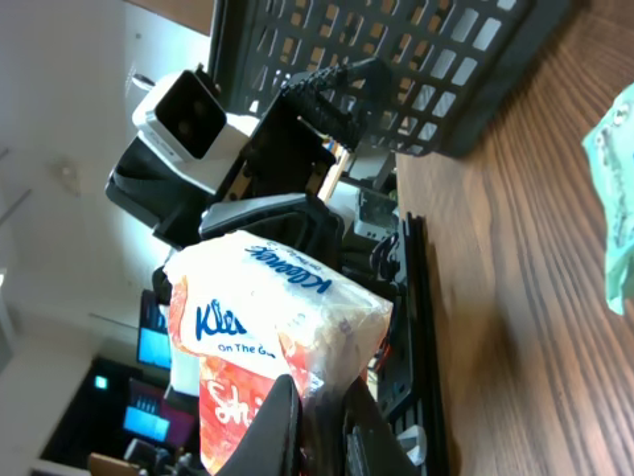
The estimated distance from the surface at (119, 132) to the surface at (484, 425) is 280.1 cm.
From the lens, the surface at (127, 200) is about 34.7 cm away.
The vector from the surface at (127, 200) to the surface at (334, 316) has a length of 31.4 cm.
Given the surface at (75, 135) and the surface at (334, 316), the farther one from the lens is the surface at (75, 135).
